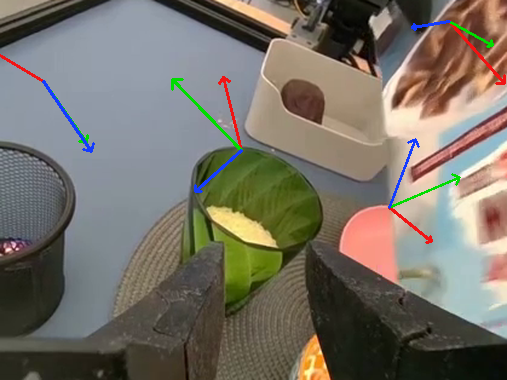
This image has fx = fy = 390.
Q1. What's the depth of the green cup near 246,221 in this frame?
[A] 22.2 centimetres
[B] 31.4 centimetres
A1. B

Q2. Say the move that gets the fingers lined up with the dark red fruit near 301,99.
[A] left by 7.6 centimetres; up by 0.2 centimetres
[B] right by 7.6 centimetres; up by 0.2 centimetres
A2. B

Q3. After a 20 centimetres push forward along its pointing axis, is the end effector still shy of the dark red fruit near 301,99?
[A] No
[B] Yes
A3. B

